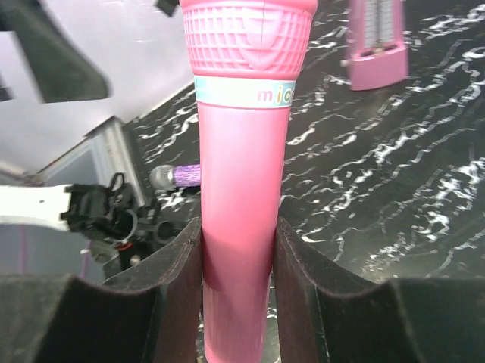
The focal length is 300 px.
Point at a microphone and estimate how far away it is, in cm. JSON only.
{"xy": [165, 177], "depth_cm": 56.1}
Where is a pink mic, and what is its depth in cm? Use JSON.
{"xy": [246, 44], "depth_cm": 8.6}
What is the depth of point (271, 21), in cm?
8.4
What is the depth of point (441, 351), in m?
0.029
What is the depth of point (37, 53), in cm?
20.0
